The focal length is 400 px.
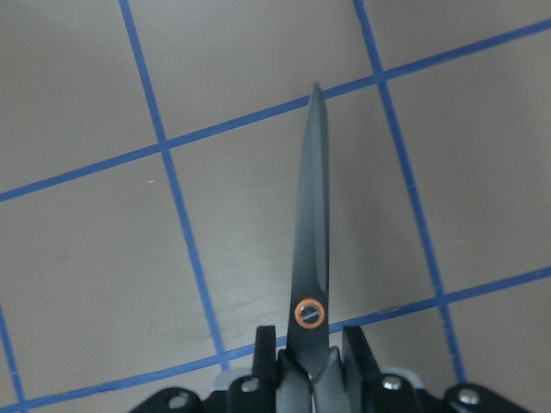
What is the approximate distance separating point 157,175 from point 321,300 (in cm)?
33.9

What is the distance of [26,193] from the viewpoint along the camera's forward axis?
0.452m

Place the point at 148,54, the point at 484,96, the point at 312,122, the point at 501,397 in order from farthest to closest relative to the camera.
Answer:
1. the point at 148,54
2. the point at 484,96
3. the point at 312,122
4. the point at 501,397

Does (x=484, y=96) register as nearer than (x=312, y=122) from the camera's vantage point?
No

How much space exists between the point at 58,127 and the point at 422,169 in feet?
1.315

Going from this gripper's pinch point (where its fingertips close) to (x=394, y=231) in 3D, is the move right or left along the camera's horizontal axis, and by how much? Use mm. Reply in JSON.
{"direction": "right", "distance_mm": 109}

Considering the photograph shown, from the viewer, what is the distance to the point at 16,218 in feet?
1.489

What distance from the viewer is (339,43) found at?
1.372 ft

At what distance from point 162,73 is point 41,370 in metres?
0.365

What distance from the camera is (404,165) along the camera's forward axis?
0.416 meters

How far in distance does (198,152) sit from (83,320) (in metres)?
0.231

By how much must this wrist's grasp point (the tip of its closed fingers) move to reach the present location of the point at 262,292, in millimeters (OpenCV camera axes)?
(-30, 36, 272)

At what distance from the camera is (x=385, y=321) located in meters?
0.422

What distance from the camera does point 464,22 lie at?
0.407 m

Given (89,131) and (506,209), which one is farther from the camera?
(89,131)

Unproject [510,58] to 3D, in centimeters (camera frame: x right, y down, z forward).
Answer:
(23.6, -15.1, 40.4)

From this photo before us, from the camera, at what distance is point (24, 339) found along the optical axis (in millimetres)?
457

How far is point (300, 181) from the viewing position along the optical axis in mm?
146

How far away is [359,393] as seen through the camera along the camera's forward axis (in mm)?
124

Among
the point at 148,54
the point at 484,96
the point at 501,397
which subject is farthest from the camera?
the point at 148,54

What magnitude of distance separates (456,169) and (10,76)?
0.502 metres

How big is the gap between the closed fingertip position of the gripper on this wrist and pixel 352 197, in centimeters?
27.7

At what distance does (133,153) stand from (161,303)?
169 millimetres

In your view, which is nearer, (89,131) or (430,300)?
(430,300)

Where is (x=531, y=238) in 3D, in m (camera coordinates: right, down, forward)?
(0.258, 0.034, 0.407)

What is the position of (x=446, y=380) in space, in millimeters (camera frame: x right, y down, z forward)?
(176, 184, 418)

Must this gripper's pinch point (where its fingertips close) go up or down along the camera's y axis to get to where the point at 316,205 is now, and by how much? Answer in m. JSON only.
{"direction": "up", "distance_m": 0.059}
